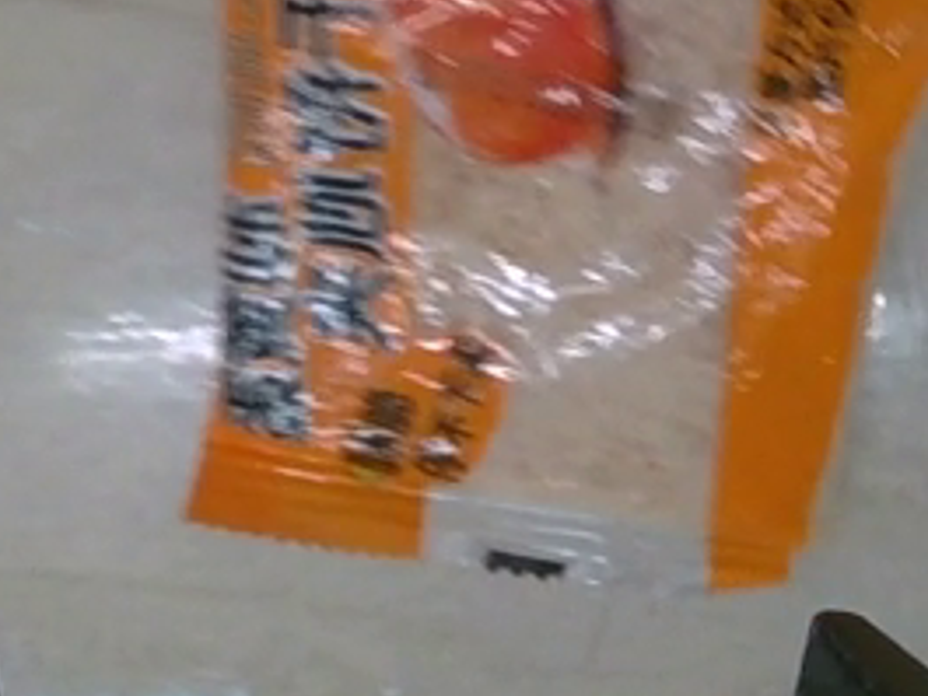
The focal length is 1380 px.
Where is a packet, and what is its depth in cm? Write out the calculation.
Pixel: (579, 64)
Edges: (229, 118), (880, 215)
Apparent size = √((880 - 229)² + (215 - 118)²) = 658 px
Actual size ≈ 7.0 cm
Depth = focal length × actual size / apparent size = 1380 × 7.0 / 658 = 14.7 cm
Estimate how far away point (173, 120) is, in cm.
16.8
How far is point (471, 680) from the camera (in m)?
0.197
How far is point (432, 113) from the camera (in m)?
0.145
